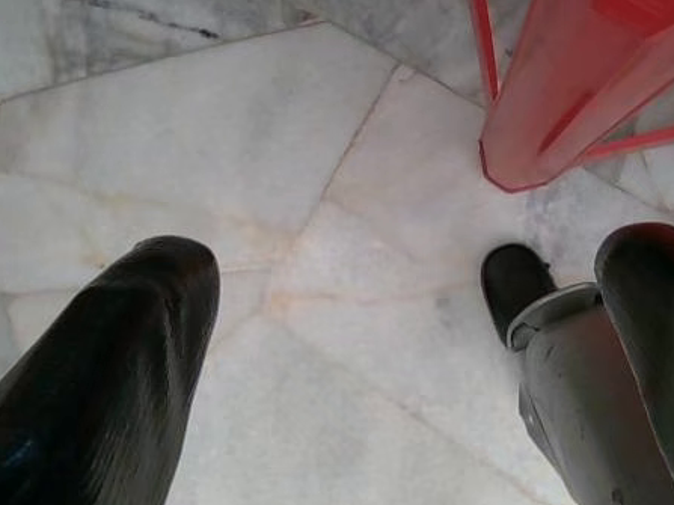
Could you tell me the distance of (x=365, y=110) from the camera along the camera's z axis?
64.2 centimetres

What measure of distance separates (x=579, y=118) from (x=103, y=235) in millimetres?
561

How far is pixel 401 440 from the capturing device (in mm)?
654

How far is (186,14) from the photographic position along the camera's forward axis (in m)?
0.675

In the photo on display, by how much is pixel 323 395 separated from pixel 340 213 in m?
0.198

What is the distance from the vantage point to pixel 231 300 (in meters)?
0.686

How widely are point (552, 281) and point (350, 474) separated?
298mm

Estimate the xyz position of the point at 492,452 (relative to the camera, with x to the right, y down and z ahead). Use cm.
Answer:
(16.2, 20.8, 63.5)

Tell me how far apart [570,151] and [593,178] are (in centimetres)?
20.6

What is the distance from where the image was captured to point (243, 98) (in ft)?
2.192

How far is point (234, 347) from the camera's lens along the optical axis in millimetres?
688

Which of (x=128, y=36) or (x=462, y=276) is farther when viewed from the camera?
(x=128, y=36)

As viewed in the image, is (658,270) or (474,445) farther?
(474,445)

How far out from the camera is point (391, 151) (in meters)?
0.639

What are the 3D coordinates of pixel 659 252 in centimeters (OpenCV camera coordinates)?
(4.7, 0.0, 8.6)

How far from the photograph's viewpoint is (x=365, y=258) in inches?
25.69

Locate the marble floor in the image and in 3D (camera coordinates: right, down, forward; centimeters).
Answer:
(187, 166), at (-16.5, -9.7, 68.6)

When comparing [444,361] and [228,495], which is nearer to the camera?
[444,361]
